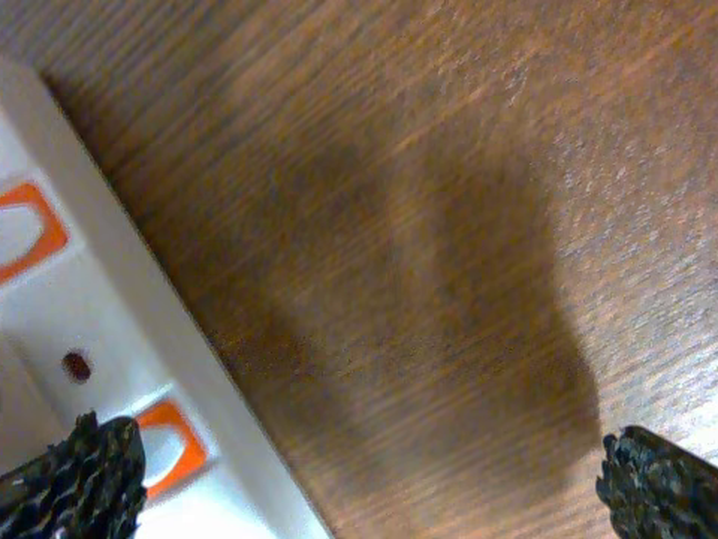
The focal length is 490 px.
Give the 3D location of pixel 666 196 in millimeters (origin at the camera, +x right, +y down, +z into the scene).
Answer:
(62, -15, 94)

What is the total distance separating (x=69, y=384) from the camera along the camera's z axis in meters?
0.101

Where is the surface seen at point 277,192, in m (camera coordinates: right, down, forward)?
(-0.019, -0.018, 0.116)

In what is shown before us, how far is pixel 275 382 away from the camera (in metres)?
0.122

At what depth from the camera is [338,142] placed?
111mm

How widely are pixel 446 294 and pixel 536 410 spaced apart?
3.3 centimetres

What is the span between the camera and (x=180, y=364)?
0.347 feet

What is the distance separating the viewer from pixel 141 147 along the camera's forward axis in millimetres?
123

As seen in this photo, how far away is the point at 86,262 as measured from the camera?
0.329 feet

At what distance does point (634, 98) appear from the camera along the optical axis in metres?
0.093

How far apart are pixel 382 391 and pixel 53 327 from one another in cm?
7.1

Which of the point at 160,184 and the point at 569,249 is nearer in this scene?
the point at 569,249

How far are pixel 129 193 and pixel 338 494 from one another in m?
0.092

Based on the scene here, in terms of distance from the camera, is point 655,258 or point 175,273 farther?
point 175,273

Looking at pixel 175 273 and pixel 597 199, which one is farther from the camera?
pixel 175 273

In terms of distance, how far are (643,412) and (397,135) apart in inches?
3.15

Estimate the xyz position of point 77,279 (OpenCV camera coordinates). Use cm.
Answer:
(-5.7, 0.2, 10.0)

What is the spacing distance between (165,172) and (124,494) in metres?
0.073

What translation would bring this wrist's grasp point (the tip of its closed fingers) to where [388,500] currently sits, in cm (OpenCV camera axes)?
(0.3, 2.2, 2.4)

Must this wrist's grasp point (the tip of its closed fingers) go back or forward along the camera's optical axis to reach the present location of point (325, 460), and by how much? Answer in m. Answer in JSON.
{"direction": "forward", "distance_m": 0.026}

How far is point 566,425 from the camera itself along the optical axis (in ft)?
0.345

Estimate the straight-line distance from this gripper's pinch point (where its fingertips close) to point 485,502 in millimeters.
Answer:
37

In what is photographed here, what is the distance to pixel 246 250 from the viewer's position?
120 millimetres

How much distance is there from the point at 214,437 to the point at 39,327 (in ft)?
0.136

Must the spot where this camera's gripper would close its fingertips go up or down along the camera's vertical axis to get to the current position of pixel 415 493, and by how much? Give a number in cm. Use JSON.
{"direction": "down", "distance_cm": 2.0}
